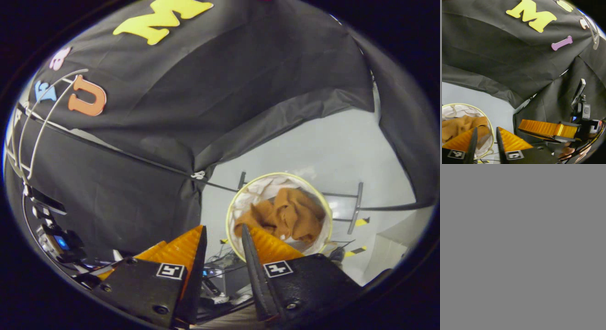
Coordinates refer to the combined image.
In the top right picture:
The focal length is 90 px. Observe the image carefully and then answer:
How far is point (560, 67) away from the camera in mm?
840

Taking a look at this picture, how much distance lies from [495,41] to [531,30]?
0.294 meters

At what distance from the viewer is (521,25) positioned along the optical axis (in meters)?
0.532

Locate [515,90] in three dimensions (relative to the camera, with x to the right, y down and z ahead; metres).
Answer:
(-0.093, 0.103, 1.018)

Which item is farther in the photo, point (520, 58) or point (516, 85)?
point (516, 85)

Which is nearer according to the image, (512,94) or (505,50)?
(505,50)

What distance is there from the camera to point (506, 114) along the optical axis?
1.133 metres

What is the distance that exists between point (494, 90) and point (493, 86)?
6.5 cm

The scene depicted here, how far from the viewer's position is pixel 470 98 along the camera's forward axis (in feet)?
3.157

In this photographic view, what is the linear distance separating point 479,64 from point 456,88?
1.811 feet

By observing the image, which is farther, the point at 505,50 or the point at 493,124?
the point at 493,124

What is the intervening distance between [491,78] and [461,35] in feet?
1.938

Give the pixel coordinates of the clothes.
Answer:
(462, 127)

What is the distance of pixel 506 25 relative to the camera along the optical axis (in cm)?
50.9

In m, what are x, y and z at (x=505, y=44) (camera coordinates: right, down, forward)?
(-0.113, -0.328, 0.627)

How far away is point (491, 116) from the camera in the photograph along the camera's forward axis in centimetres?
97.0

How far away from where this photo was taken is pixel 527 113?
115.7 centimetres

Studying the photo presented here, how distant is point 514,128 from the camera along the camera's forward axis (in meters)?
1.083
